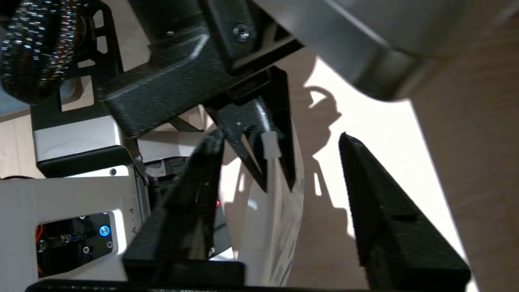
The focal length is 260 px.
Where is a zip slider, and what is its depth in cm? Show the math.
Pixel: (271, 145)
Edges: (268, 131), (273, 158)
Apparent span = √((273 − 268)² + (158 − 131)²) = 27 px
Real span ≈ 1.4 cm
Distance from the camera = focal length × real span ÷ apparent span = 260 × 1.4 ÷ 27 = 13.5 cm
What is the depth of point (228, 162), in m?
0.26
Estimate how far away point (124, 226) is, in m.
0.37
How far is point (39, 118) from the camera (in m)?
0.43
